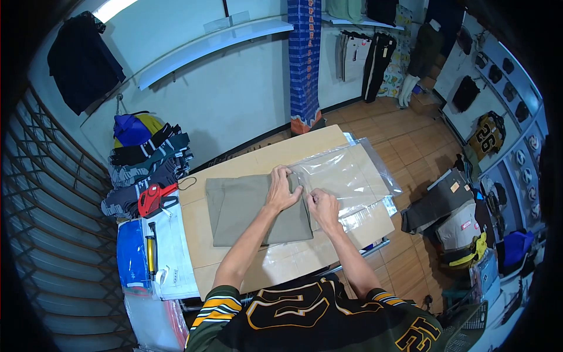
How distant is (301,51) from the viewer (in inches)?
44.57

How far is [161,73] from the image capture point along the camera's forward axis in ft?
3.05

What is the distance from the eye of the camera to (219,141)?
1730mm

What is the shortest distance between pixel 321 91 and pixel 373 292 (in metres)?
1.89

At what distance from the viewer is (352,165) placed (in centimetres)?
66.1

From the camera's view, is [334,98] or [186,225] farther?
[334,98]

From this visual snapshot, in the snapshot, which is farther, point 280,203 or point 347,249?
point 280,203

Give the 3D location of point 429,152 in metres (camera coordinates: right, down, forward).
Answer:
(1.850, -0.344, 1.608)

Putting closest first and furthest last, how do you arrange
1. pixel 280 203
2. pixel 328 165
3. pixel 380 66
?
pixel 280 203 < pixel 328 165 < pixel 380 66

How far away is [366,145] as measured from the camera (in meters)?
0.71

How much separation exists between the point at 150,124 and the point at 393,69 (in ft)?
9.71

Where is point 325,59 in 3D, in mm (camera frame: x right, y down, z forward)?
(489, -1263, 1520)

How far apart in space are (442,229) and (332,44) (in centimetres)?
210.3

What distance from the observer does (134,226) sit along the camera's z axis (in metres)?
0.64

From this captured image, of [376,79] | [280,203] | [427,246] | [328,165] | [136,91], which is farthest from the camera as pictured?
[376,79]

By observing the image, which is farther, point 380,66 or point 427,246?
point 380,66

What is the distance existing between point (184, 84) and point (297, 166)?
1260 millimetres

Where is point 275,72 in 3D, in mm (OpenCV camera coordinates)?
(-27, -1022, 1487)

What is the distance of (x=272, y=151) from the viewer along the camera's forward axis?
2.365 feet

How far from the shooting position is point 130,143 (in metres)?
1.03

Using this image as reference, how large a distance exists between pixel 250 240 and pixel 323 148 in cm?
46.7

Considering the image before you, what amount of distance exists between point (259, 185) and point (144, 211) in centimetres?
52.8

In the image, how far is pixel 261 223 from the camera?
0.52 meters
